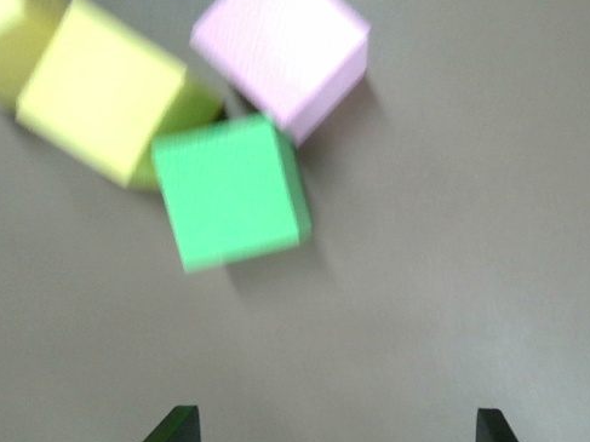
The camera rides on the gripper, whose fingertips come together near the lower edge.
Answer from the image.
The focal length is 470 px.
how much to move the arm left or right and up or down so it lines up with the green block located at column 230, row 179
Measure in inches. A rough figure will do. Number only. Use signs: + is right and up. [-2, +4]
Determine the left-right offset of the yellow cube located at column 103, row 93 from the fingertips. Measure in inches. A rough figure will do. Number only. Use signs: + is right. -5
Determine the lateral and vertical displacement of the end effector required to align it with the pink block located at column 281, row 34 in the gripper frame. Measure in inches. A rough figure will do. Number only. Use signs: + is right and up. [-1, +6]
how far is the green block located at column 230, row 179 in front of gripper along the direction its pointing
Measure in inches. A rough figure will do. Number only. 3
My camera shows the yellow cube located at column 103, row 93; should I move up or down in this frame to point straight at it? up
